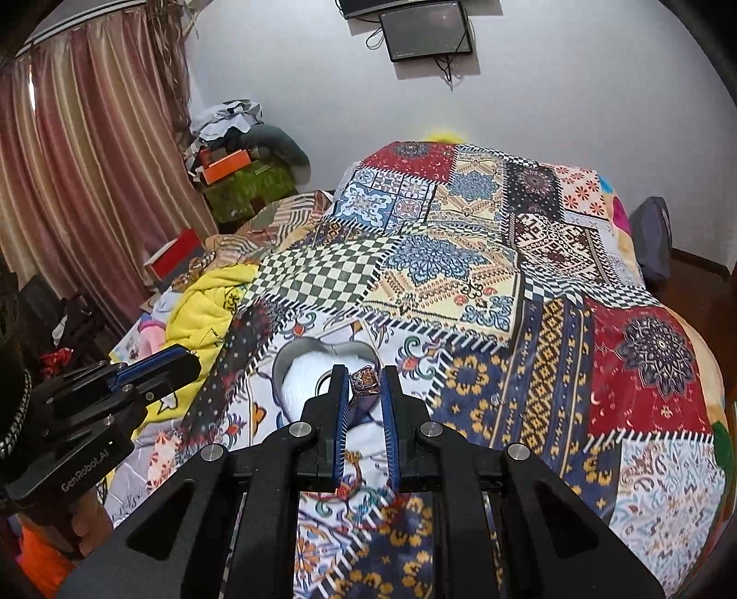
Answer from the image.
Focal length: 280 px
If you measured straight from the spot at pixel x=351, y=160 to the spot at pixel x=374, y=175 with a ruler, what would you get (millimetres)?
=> 1034 millimetres.
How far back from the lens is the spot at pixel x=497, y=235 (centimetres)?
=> 49 centimetres.
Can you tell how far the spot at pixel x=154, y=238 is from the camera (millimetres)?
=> 1448 millimetres.
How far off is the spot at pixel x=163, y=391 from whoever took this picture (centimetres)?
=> 12 centimetres.
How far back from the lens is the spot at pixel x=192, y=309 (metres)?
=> 0.52 metres.
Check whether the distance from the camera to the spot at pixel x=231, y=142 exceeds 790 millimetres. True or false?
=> True.
